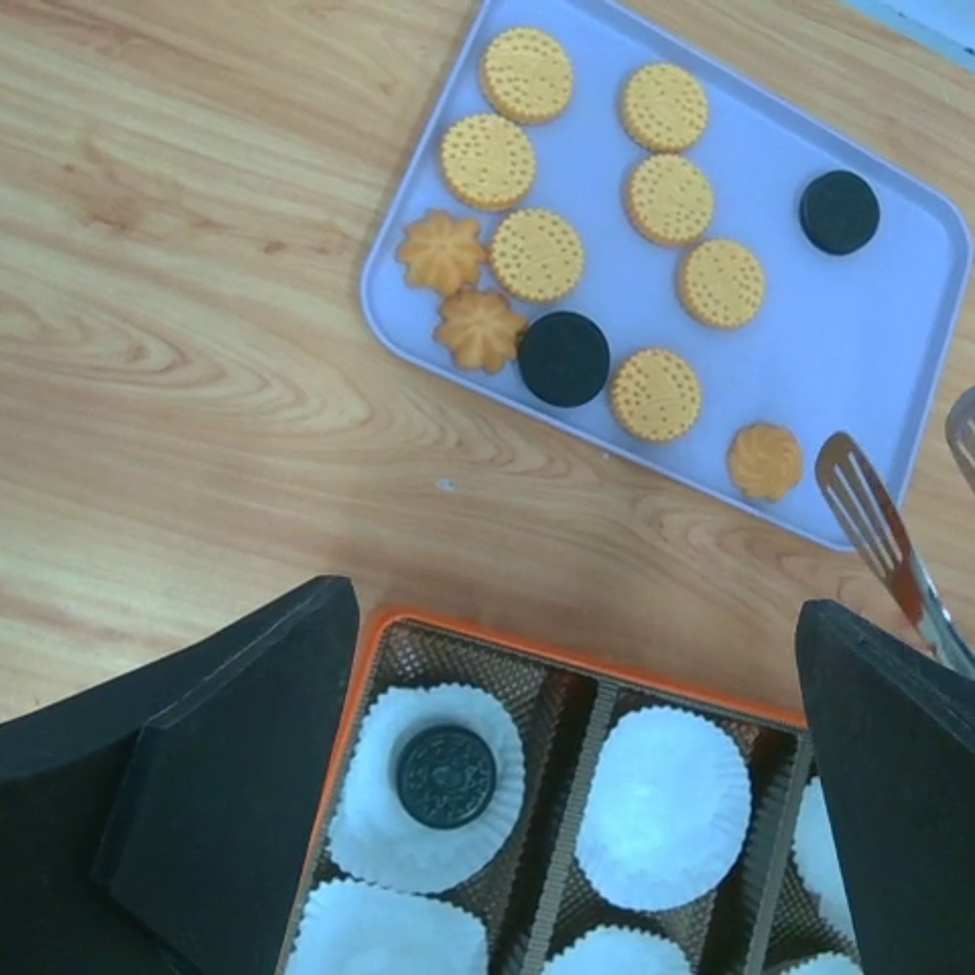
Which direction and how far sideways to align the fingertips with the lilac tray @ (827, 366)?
5.3 in right.
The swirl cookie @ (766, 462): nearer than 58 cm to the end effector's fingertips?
Yes.
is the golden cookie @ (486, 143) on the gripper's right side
No.
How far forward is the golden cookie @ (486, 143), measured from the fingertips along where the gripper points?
About 12.8 in.
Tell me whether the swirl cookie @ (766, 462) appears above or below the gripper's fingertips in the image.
Above.
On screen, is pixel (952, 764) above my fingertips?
No.
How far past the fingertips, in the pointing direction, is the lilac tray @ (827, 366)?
About 11.4 in.
